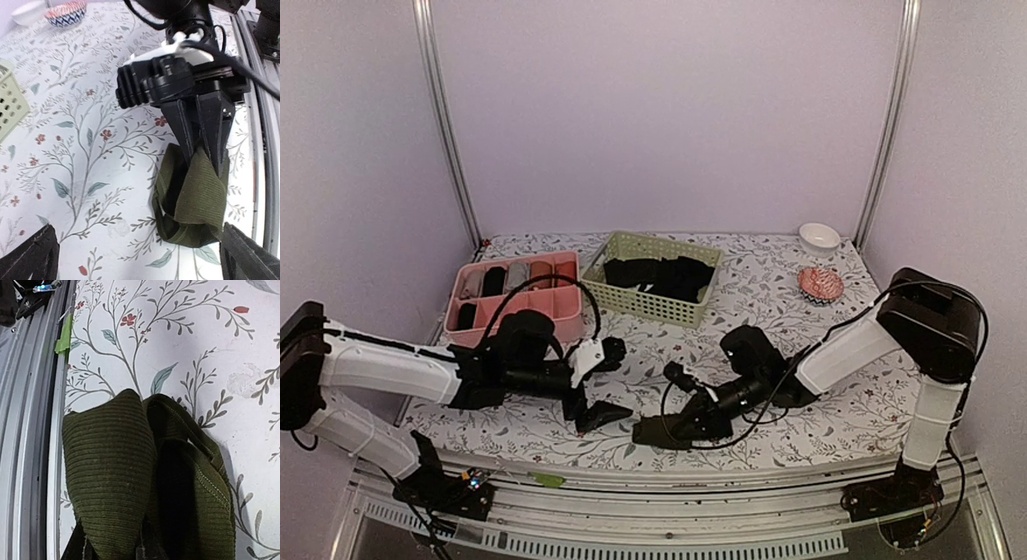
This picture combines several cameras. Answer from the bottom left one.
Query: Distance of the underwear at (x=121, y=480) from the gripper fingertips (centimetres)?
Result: 3.2
